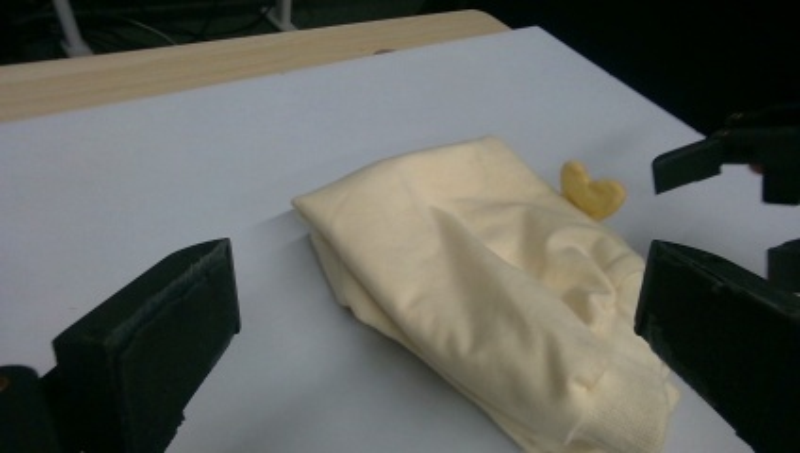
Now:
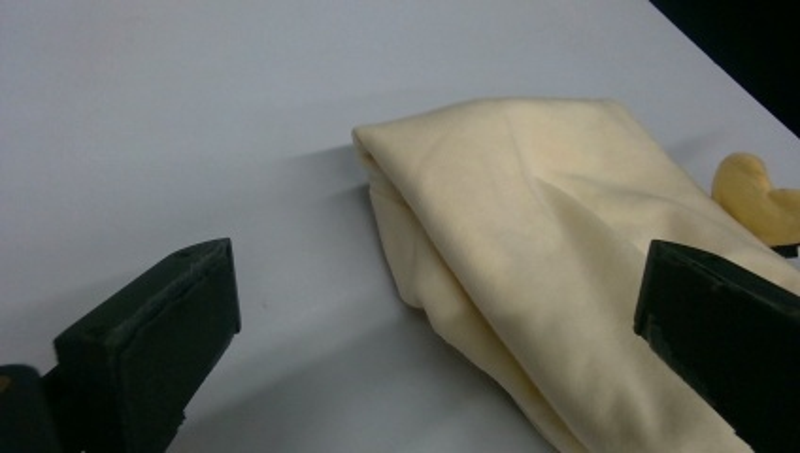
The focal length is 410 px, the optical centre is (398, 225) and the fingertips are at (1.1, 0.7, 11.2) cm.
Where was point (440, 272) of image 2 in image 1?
[353, 281]
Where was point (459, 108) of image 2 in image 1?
[362, 171]
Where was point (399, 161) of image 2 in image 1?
[319, 216]
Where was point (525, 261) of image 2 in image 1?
[407, 265]
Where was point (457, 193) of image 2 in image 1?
[358, 230]
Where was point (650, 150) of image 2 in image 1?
[517, 169]
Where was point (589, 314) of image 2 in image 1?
[453, 295]
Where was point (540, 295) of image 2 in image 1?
[414, 285]
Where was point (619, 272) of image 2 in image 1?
[474, 264]
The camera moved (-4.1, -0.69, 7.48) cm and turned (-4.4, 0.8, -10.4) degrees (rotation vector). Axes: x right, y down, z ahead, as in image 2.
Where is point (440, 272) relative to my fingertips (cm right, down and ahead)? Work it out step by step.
Match in image 1: (353, 281)
Lens distortion: small
Without the rotation = (353, 281) rotated by (4.4, -0.8, 10.4) degrees = (341, 240)
Parallax in x = 341 − 440 = -99 px
Pixels from centre = 341 − 398 = -57 px
Depth = (focal length × move right − pixels from centre × move ahead) ÷ parallax = (410 × (-4.1) − (-57) × 7.48) ÷ (-99) = (-1681 − (-426.36)) ÷ (-99) = -1254.64 ÷ (-99) = 12.7 cm
Right of the camera = (x − centre x) × depth ÷ focal length = (440 − 398) × 12.7 ÷ 410 = 1.3 cm
Down from the camera = (y − centre y) × depth ÷ focal length = (272 − 225) × 12.7 ÷ 410 = 1.5 cm
Offset = (right, down, depth) − fingertips = (1.3, 1.5, 12.7) − (1.1, 0.7, 11.2) = (0.2, 0.8, 1.5) cm
Between the fingers? maybe
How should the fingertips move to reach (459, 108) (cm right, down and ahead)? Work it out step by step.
Match in image 1: (362, 171)
Lens distortion: small
Without the rotation = (362, 171) rotated by (4.4, -0.8, 10.4) degrees = (369, 132)
Parallax in x = 369 − 459 = -90 px
Pixels from centre = 369 − 398 = -29 px
Depth = (focal length × move right − pixels from centre × move ahead) ÷ parallax = (410 × (-4.1) − (-29) × 7.48) ÷ (-90) = (-1681 − (-216.92)) ÷ (-90) = -1464.08 ÷ (-90) = 16.3 cm
Right of the camera = (x − centre x) × depth ÷ focal length = (459 − 398) × 16.3 ÷ 410 = 2.4 cm
Down from the camera = (y − centre y) × depth ÷ focal length = (108 − 225) × 16.3 ÷ 410 = -4.7 cm
Offset = (right, down, depth) − fingertips = (2.4, -4.7, 16.3) − (1.1, 0.7, 11.2) = (1.3, -5.4, 5.1) cm
Between the fingers? no
